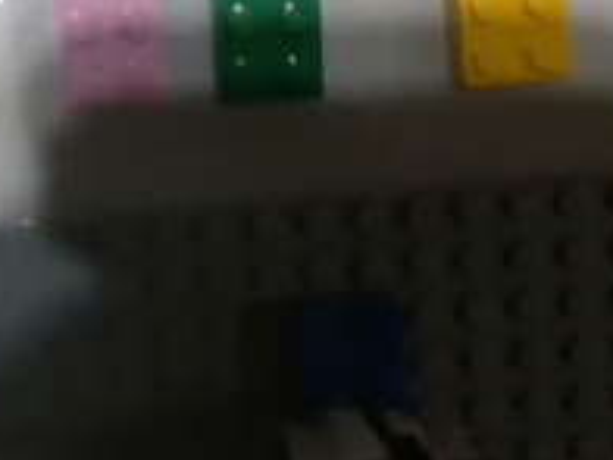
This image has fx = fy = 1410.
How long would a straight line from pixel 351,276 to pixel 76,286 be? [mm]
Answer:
About 43 millimetres apart.
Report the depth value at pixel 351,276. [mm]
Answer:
Depth: 225 millimetres.
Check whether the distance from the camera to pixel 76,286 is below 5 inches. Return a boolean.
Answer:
False
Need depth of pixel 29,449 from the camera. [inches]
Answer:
Roughly 8.7 inches.
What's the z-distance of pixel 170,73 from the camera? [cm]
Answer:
It's about 21.4 centimetres away.
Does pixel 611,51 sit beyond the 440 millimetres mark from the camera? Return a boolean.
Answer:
False
